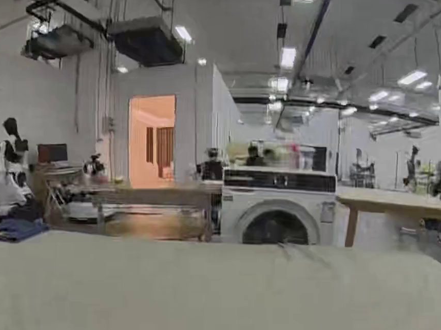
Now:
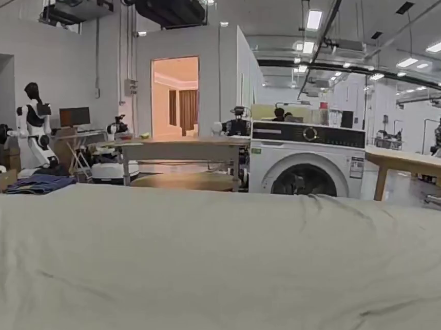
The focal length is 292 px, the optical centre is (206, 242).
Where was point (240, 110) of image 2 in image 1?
[214, 151]
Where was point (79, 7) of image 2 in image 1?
[60, 42]
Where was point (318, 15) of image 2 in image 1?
[292, 52]
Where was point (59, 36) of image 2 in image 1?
[40, 70]
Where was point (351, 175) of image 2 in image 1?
[322, 219]
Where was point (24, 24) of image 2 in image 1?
[6, 56]
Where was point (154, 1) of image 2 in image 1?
[133, 39]
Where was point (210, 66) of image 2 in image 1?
[186, 105]
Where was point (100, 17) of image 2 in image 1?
[81, 52]
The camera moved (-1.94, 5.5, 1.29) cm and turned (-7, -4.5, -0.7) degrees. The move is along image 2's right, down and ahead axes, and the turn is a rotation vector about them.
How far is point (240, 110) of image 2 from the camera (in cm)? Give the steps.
Same point in image 1: (214, 151)
Lens distortion: too large to triangulate
Estimated depth: about 269.8 cm
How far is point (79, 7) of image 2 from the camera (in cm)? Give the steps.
Same point in image 1: (60, 42)
Lens distortion: too large to triangulate
Estimated depth: about 406.9 cm
